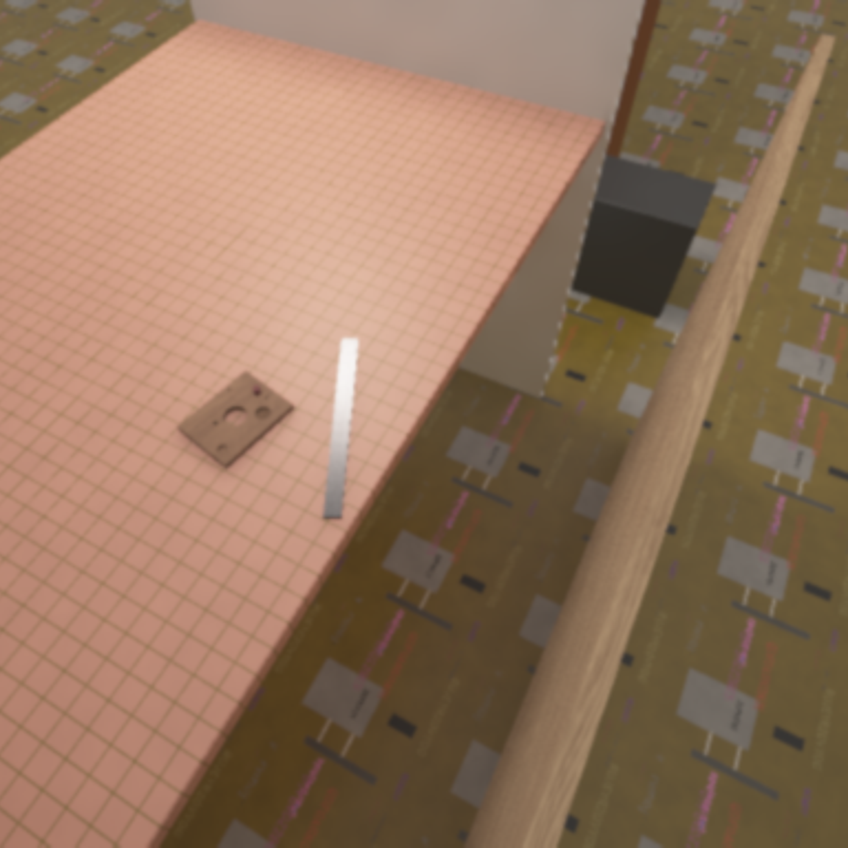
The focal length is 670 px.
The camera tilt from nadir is 35 degrees.
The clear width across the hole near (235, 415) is 0.033m.
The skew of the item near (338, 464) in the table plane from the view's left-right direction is 89 degrees.
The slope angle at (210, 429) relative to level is 1 degree.
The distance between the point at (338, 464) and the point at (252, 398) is 0.163m.
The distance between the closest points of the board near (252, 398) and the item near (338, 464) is 0.056m.
